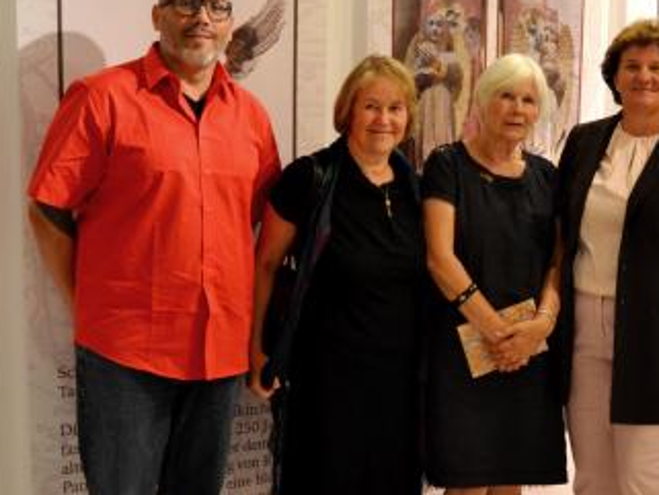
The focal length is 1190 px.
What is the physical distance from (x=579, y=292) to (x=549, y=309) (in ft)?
0.35

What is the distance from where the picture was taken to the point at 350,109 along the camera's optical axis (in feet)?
10.4

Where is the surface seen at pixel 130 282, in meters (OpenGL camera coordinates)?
(-0.48, -0.09, -2.93)

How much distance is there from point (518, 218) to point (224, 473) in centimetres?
108

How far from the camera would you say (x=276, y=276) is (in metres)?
3.21

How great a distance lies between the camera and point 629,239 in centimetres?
311

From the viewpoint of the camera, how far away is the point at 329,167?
3.11 m

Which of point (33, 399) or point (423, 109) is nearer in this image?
point (33, 399)

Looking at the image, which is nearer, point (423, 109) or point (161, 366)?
point (161, 366)

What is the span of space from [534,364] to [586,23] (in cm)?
143

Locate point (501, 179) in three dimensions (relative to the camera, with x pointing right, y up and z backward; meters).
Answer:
(0.47, 0.18, -3.21)

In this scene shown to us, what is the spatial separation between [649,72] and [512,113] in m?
0.39

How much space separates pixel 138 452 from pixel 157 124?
822 millimetres

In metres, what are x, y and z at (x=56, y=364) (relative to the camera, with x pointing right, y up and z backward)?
(-0.73, -0.32, -3.22)

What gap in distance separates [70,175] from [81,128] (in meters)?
0.12

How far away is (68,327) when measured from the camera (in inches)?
127

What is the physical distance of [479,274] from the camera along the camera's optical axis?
10.3ft

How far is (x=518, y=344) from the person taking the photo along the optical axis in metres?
3.11

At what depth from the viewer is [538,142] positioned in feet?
13.0

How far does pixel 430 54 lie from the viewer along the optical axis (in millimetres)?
3757
